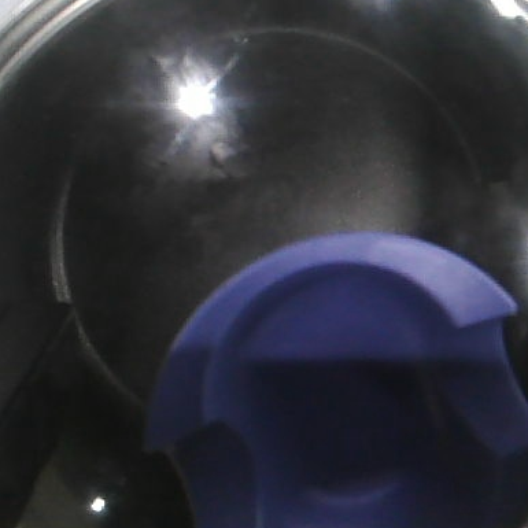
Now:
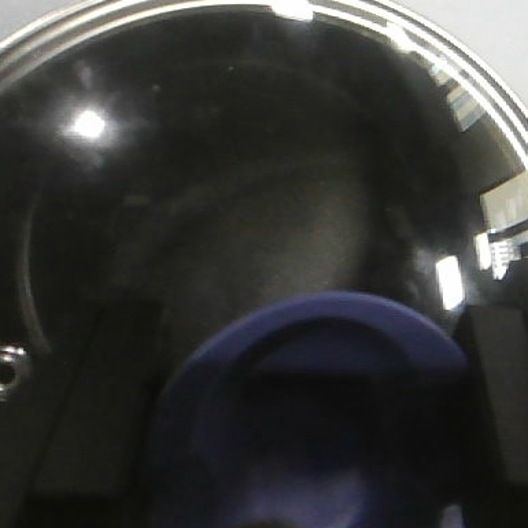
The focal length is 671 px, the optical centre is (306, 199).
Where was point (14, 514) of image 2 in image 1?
on the gripper
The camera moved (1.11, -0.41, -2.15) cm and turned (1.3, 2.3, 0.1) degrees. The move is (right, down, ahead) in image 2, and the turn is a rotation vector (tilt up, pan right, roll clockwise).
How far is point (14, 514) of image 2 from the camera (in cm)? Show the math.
In image 1: it moves with the camera, so can't triangulate
Depth by eye: about 7.0 cm
